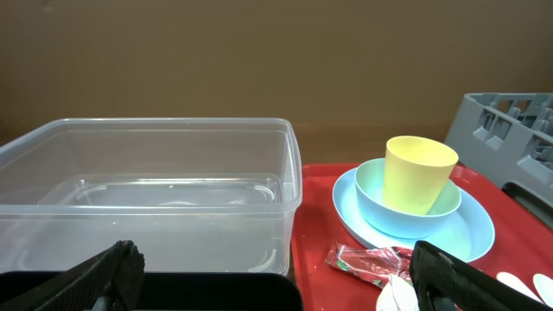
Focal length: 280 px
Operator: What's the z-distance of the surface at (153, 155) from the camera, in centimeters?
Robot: 41.0 cm
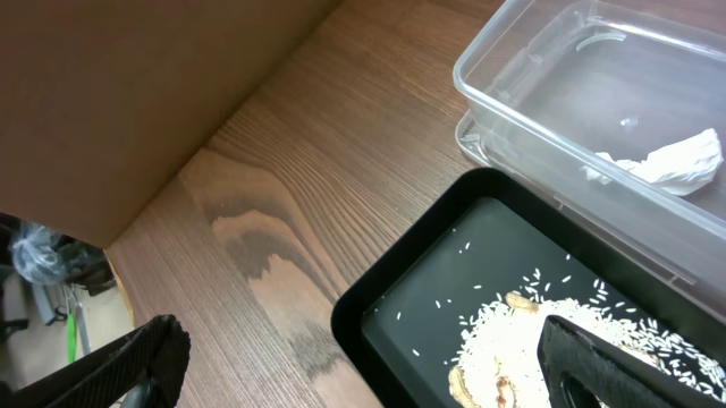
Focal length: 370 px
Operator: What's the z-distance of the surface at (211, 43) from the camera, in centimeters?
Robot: 44.3 cm
